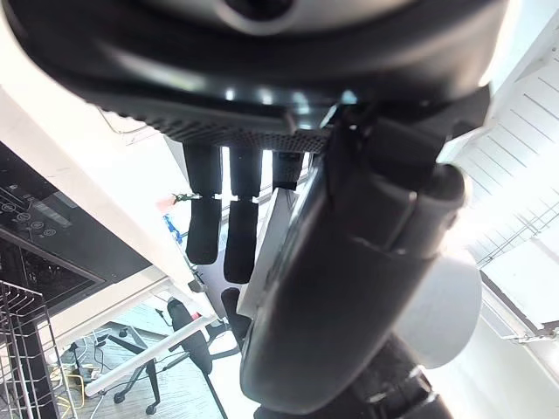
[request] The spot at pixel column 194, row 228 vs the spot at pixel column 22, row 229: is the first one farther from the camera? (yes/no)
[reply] no
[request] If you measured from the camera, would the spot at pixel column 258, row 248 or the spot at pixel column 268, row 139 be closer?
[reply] the spot at pixel column 268, row 139
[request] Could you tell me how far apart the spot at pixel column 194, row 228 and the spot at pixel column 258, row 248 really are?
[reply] 3.9 centimeters
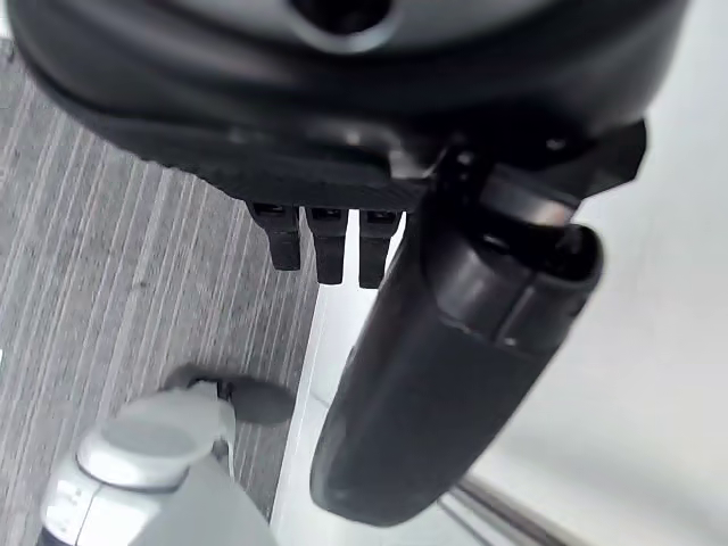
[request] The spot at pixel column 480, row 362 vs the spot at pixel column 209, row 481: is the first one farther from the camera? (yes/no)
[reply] no
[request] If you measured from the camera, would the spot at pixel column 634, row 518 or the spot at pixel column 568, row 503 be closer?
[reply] the spot at pixel column 634, row 518
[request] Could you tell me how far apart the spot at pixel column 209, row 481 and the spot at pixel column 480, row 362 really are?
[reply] 32.3 centimeters
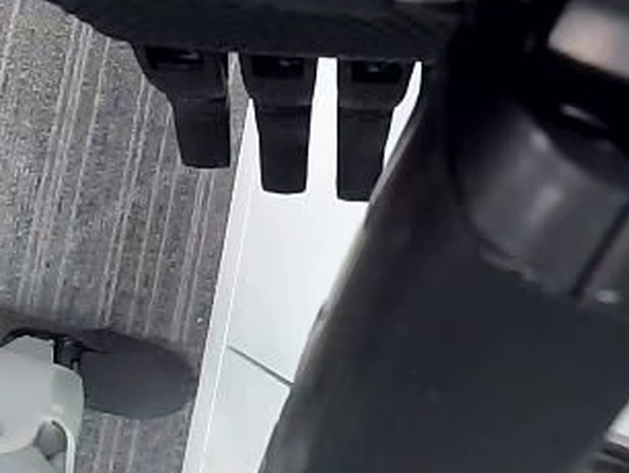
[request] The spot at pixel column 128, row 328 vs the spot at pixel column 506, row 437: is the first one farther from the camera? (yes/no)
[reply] yes
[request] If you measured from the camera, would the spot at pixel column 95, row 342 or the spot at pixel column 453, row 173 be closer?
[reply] the spot at pixel column 453, row 173
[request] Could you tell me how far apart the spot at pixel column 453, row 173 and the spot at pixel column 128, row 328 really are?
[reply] 66.0 centimeters
